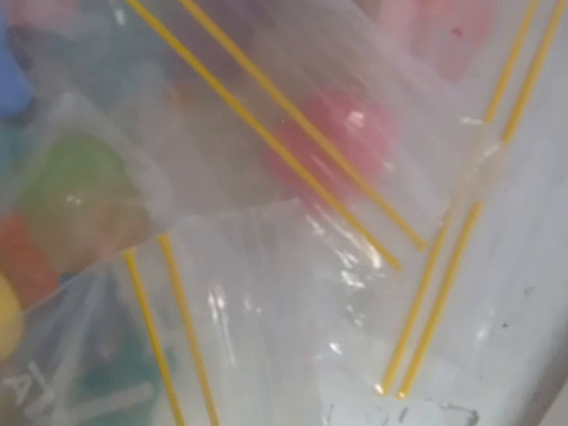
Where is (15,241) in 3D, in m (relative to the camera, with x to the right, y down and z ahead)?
(-0.043, 0.004, 0.088)

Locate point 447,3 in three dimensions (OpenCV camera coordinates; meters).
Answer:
(0.028, -0.035, 0.106)

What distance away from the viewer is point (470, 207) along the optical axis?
0.13 m

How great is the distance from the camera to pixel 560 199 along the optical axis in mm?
139

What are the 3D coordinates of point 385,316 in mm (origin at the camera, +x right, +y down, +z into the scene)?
(20, 20, 132)

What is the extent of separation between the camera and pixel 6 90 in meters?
0.08

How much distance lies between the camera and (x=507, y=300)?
142mm

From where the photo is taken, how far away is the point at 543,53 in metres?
0.12

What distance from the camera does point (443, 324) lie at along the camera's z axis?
5.43 inches

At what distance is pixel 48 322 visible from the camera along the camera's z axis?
0.306 feet

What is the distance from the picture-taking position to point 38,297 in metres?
0.09

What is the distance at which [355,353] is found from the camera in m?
0.13
